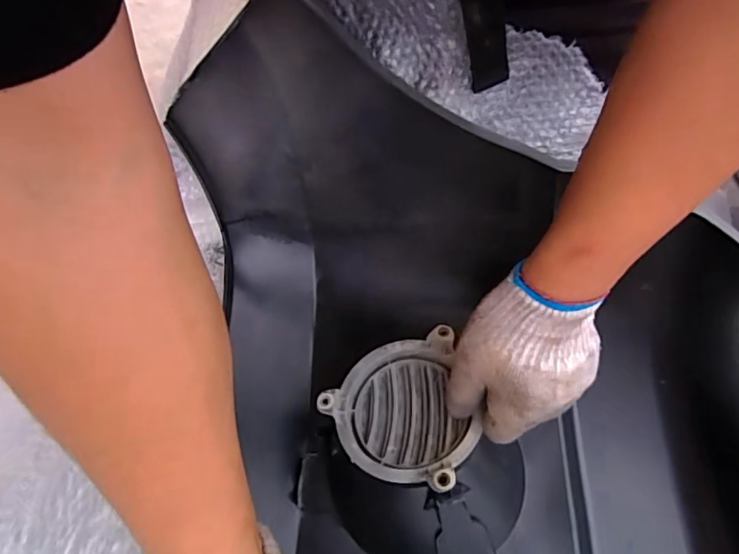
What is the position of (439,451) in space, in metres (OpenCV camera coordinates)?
(0.056, 0.137, 0.414)

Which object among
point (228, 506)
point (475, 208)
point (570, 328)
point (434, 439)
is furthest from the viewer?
point (475, 208)

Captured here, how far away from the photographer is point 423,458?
1.354 feet

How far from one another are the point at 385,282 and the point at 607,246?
0.24 metres

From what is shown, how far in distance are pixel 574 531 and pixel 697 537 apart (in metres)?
0.09

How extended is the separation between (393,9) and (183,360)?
1.098 feet

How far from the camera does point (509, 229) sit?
0.48 m

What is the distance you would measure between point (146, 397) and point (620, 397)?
38.4 centimetres

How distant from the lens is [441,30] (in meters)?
0.43

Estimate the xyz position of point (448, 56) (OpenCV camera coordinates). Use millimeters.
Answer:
(66, -182, 435)

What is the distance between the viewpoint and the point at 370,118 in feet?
1.49

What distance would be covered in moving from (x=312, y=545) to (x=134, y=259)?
320mm

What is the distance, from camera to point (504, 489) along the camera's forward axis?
43.3 centimetres

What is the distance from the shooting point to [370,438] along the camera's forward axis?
43.0cm

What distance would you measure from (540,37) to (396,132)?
5.35 inches

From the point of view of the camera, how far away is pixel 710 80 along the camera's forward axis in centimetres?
23.9

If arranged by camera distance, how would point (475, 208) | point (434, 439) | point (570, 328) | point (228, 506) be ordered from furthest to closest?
point (475, 208), point (434, 439), point (570, 328), point (228, 506)

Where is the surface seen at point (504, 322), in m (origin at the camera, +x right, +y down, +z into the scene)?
(0.090, 0.030, 0.350)

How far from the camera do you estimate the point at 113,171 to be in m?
0.20

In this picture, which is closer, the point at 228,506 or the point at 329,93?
the point at 228,506

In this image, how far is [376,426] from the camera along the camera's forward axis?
43.8cm

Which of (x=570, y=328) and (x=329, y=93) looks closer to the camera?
(x=570, y=328)

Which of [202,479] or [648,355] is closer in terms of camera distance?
[202,479]
